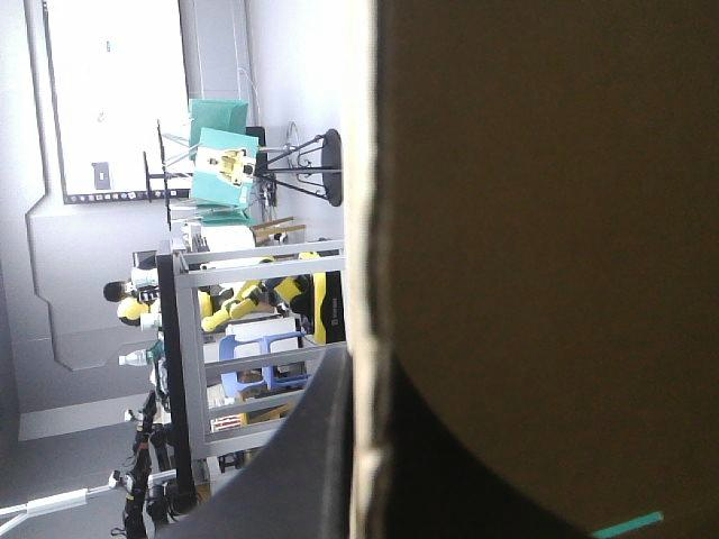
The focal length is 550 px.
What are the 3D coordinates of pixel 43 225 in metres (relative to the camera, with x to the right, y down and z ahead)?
(-2.633, -0.142, 4.742)

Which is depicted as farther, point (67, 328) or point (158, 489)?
point (67, 328)

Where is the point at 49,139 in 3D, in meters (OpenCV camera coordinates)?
(-2.558, -0.859, 4.708)

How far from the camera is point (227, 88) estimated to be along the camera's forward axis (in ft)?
16.999

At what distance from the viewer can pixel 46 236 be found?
15.597 feet

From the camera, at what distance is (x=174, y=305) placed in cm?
161.8

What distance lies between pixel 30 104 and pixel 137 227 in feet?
4.278

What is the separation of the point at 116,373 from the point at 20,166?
195.4 cm

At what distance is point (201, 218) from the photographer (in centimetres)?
307.9

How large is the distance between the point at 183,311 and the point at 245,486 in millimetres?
1662

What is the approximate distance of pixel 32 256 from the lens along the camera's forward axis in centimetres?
474.0

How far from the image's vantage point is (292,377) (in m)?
4.100

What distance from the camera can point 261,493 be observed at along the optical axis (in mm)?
67

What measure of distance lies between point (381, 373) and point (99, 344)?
5424mm

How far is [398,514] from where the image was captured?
2.43 inches

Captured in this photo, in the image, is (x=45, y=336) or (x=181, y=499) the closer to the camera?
(x=181, y=499)

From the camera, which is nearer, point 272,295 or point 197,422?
point 197,422

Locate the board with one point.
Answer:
[539, 225]
